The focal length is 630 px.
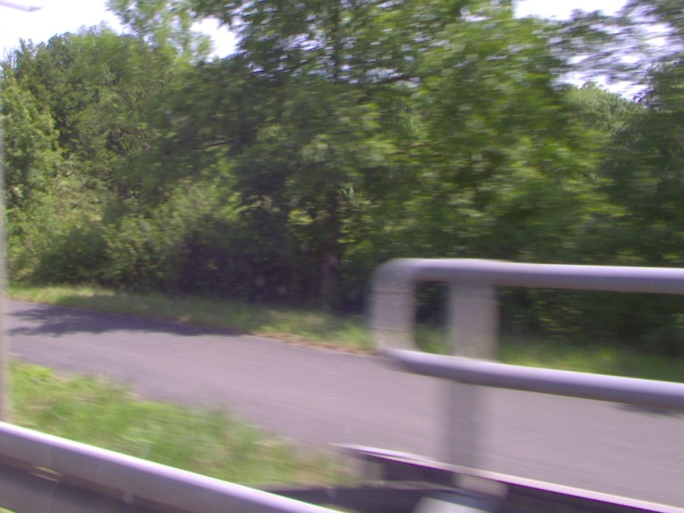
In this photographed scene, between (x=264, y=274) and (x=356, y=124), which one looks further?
(x=264, y=274)

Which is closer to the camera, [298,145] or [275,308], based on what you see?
[298,145]

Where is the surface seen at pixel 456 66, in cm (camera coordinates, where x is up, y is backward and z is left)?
(191, -680, -117)

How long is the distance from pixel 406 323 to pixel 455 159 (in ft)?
7.91

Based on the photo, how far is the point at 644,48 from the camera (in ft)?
26.1

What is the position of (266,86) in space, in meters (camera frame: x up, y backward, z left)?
(2.04, -7.78, 0.95)

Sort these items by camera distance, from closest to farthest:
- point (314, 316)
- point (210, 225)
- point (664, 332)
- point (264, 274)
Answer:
point (664, 332)
point (314, 316)
point (264, 274)
point (210, 225)

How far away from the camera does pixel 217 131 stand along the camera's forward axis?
940 centimetres

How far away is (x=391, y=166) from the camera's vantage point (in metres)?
8.67

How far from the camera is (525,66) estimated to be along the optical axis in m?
7.20

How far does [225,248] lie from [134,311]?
1.99 metres

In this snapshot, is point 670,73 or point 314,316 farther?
point 314,316

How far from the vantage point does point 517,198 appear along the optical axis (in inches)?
321

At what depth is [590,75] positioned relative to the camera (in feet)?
25.5

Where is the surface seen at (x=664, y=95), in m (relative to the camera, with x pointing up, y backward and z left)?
(1.47, -6.45, -2.98)

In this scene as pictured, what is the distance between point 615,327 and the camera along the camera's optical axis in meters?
6.82

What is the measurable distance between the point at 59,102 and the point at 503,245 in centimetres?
3424

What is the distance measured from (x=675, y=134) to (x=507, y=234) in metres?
1.97

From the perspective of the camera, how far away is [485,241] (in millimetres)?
7820

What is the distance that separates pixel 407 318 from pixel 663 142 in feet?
11.5

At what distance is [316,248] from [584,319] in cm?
416

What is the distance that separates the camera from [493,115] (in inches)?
279

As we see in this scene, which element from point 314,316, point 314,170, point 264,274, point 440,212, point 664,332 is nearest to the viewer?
point 664,332
